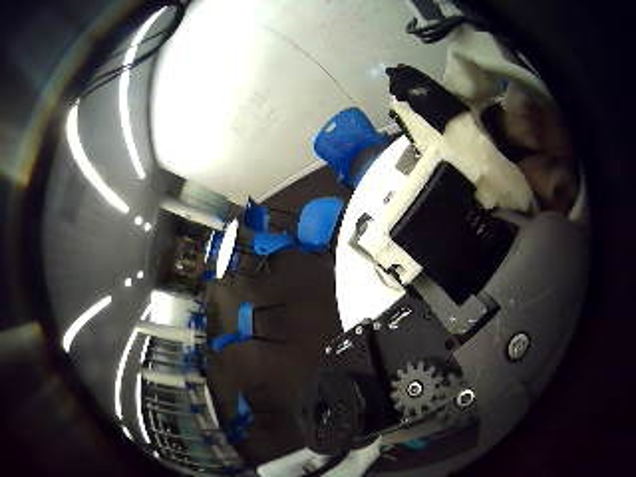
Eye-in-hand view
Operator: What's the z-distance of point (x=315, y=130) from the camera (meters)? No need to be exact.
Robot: About 1.73 m.
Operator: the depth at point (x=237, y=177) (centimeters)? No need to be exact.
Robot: About 284 cm.
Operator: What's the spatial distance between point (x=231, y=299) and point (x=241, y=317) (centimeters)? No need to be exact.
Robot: About 204 cm.
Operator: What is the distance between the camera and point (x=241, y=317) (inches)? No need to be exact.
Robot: About 65 in.
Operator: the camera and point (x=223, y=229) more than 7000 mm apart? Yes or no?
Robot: No.
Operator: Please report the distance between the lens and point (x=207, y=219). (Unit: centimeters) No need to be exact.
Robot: About 450 cm.
